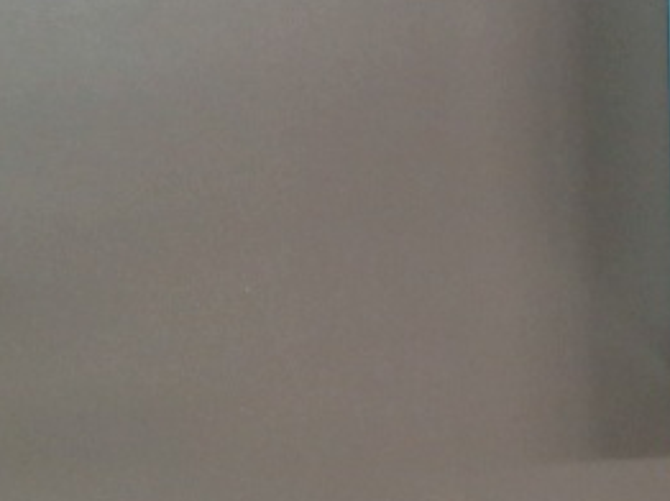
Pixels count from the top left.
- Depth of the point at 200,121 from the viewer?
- The estimated depth of the point at 200,121 from the camera is 0.552 m.
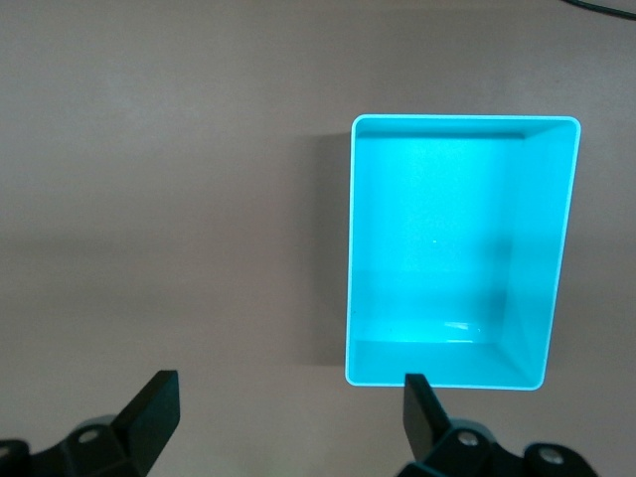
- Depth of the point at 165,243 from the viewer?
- The estimated depth of the point at 165,243 from the camera is 0.508 m.
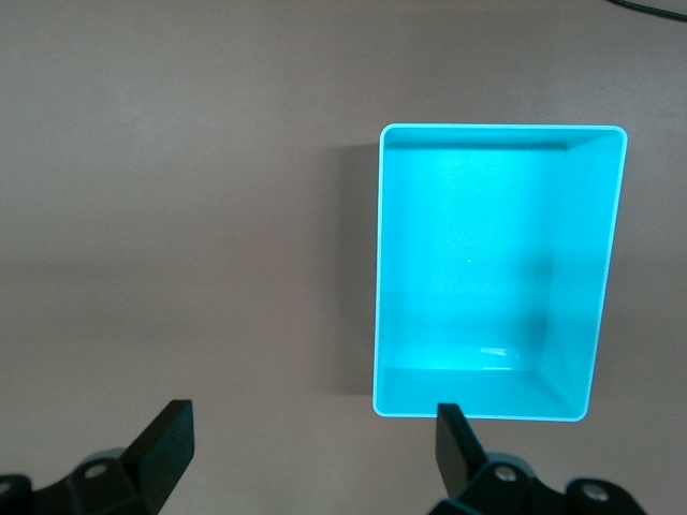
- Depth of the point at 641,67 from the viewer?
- The estimated depth of the point at 641,67 from the camera is 0.439 m.
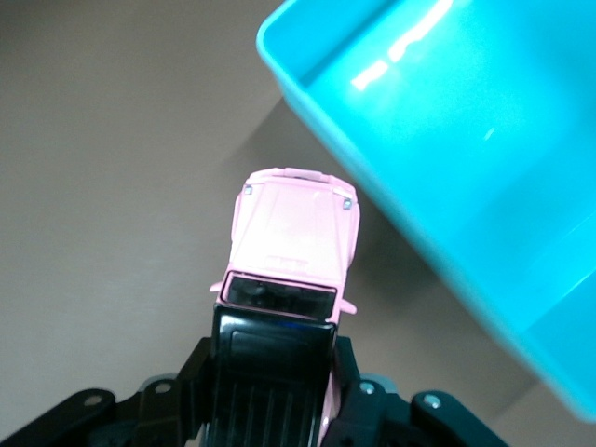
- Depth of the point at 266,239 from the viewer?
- The estimated depth of the point at 266,239 from the camera is 0.154 m.
